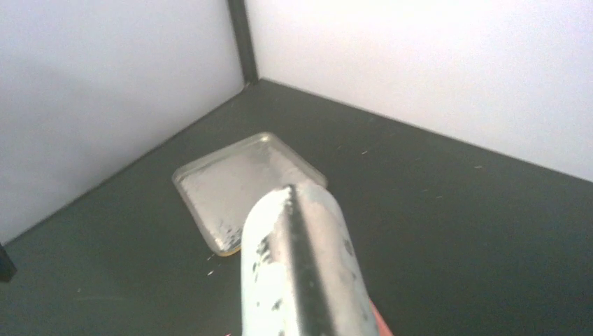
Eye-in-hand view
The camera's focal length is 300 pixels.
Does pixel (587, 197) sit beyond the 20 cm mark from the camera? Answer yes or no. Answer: Yes.
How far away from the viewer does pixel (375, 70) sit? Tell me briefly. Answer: Close to 54.6 cm.
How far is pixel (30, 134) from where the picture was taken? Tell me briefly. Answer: Approximately 46.1 cm.
